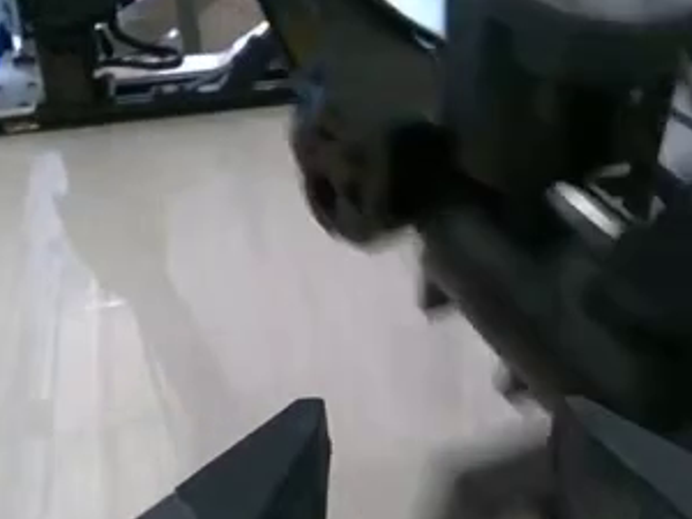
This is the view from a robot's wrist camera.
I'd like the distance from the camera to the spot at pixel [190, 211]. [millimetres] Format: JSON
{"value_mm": 552}
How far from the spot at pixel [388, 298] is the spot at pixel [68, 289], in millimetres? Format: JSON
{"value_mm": 197}
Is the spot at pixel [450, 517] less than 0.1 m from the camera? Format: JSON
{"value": false}
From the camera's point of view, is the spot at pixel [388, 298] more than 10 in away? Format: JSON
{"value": true}
